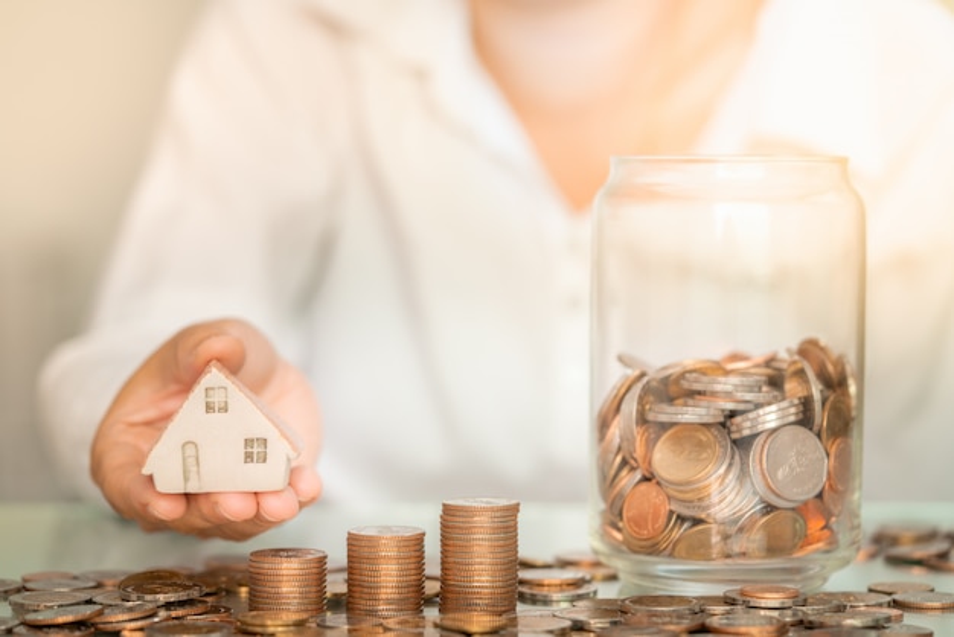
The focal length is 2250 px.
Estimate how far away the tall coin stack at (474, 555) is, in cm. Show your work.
Endpoints: (479, 498), (479, 611)
Physical size: about 2.8 cm
Apparent size = 611 - 498 = 113 px
Distance from the camera = focal length * physical size / apparent size = 2250 * 2.8 / 113 = 55.8 cm
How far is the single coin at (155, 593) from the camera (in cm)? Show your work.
Endpoints: (120, 593), (201, 591)
Physical size: about 2.1 cm
Apparent size = sqrt((201 - 120)^2 + (593 - 591)^2) = 81 px
Distance from the camera = focal length * physical size / apparent size = 2250 * 2.1 / 81 = 58.3 cm
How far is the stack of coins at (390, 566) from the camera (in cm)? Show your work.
Endpoints: (385, 526), (385, 617)
Physical size: about 2.3 cm
Apparent size = 617 - 526 = 91 px
Distance from the camera = focal length * physical size / apparent size = 2250 * 2.3 / 91 = 56.9 cm
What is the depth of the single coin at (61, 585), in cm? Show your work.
Endpoints: (24, 586), (98, 583)
Physical size: about 2.0 cm
Apparent size = sqrt((98 - 24)^2 + (586 - 583)^2) = 74 px
Distance from the camera = focal length * physical size / apparent size = 2250 * 2.0 / 74 = 60.8 cm
